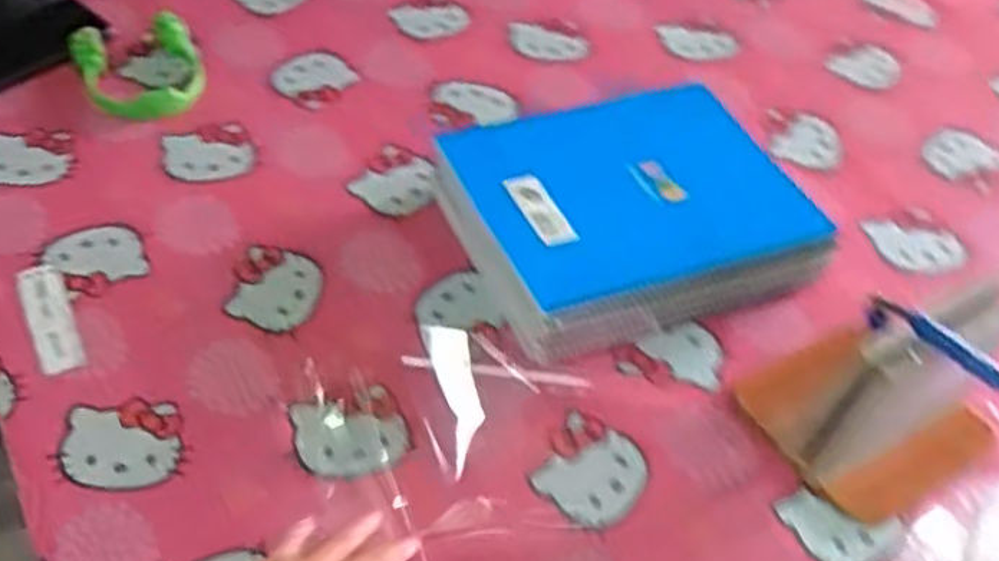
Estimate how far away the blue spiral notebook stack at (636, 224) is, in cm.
75.7
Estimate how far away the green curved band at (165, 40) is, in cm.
85.3
